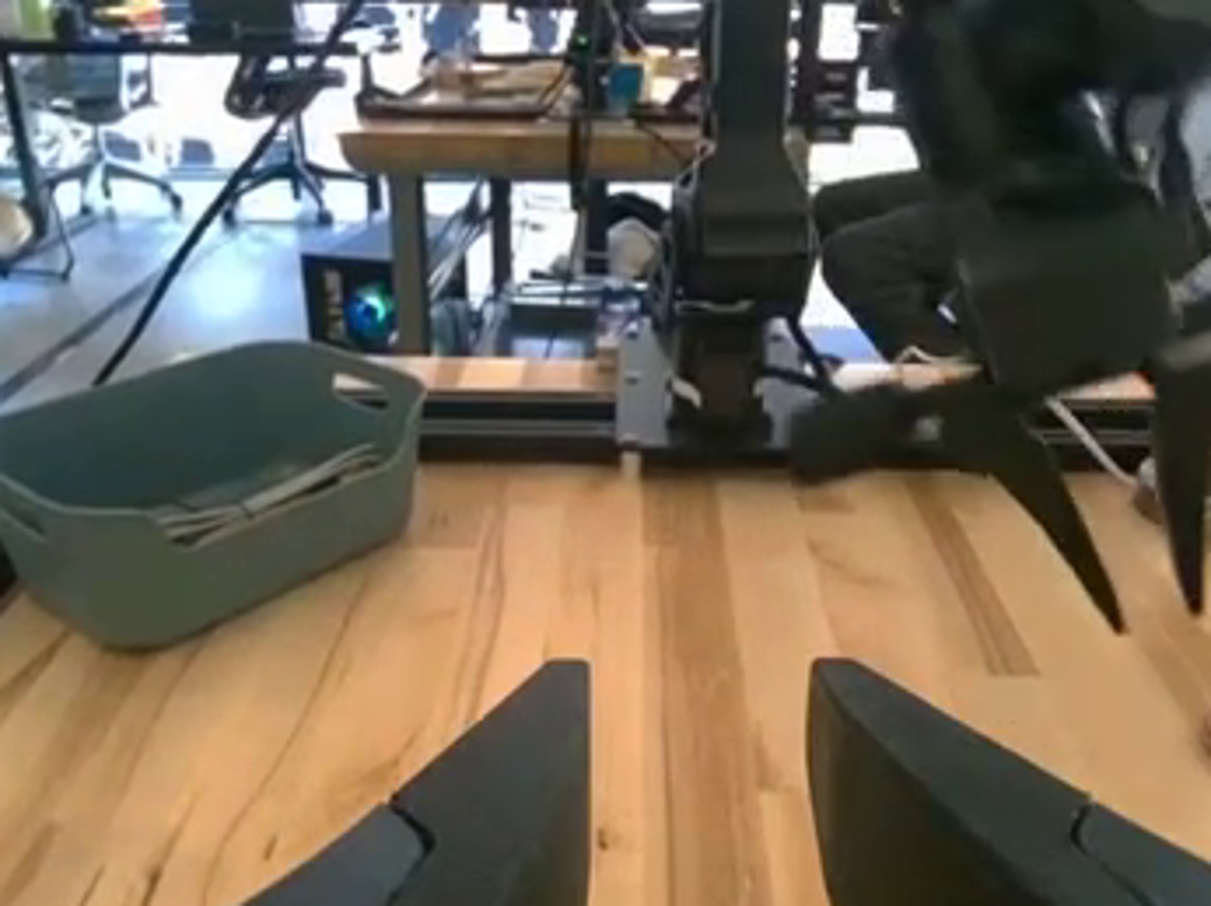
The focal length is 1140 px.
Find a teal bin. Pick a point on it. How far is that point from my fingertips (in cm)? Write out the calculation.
Where the fingertips would meet: at (707, 720), depth ~ 11.0 cm
Teal bin: at (162, 463), depth ~ 62.6 cm
Ahead = object depth - fingertip depth = 62.6 - 11.0 = 51.6 cm
Right of the fingertips ~ -25.3 cm
Down from the fingertips ~ -5.2 cm
Straight-line distance = sqrt(ahead**2 + right**2 + down**2) = sqrt(51.6**2 + (-25.3)**2 + (-5.2)**2) = 57.7 cm
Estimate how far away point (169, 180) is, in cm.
426.5
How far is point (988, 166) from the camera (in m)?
0.339
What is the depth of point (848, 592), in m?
0.567
